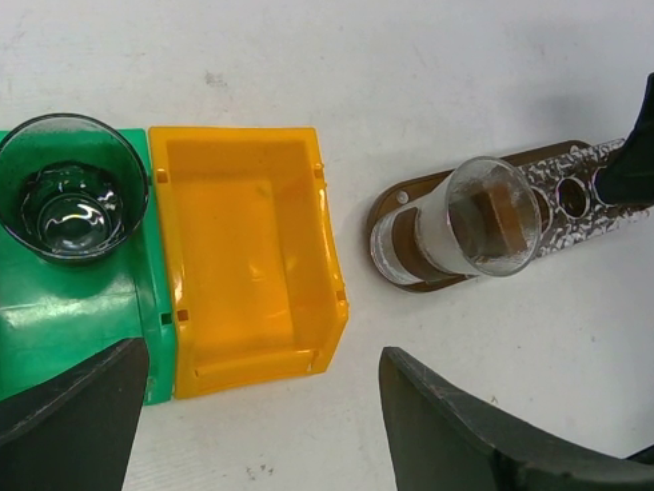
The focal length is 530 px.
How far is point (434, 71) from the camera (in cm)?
51.9
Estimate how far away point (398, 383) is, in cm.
12.4
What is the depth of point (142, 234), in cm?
33.1
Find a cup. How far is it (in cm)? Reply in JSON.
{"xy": [66, 178], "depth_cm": 33.0}
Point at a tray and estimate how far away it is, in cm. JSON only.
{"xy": [34, 318], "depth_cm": 36.8}
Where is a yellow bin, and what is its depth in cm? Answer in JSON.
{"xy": [256, 282], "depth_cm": 42.6}
